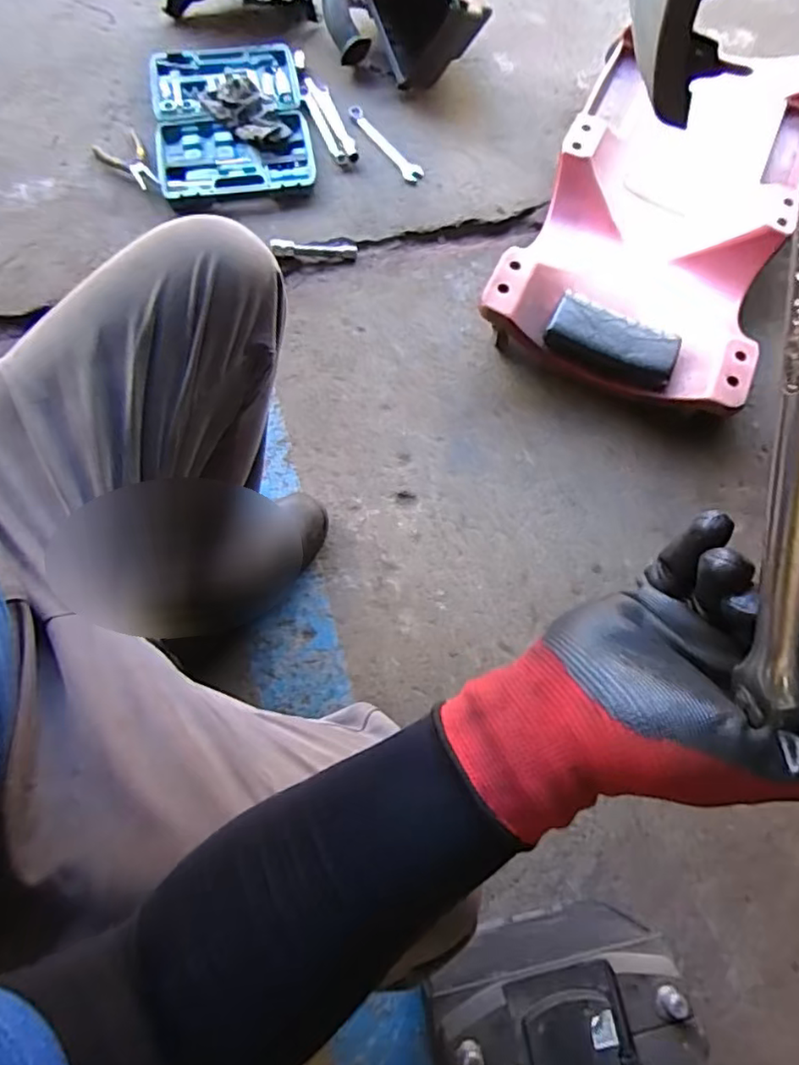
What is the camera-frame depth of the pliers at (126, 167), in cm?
108.5
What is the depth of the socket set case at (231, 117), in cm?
113.5
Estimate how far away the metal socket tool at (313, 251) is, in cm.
105.5
